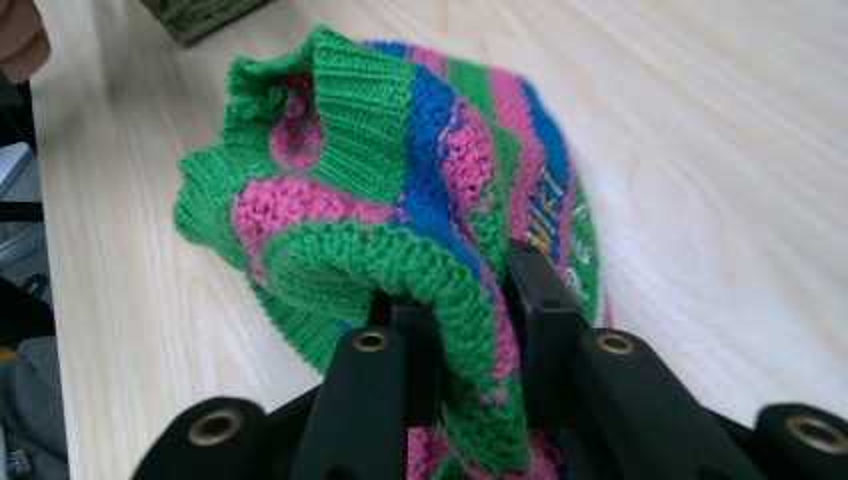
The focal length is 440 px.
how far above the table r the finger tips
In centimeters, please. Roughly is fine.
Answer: 5 centimetres
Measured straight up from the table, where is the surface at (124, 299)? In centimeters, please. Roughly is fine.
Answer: 0 centimetres
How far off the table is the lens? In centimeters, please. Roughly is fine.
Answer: 15 centimetres
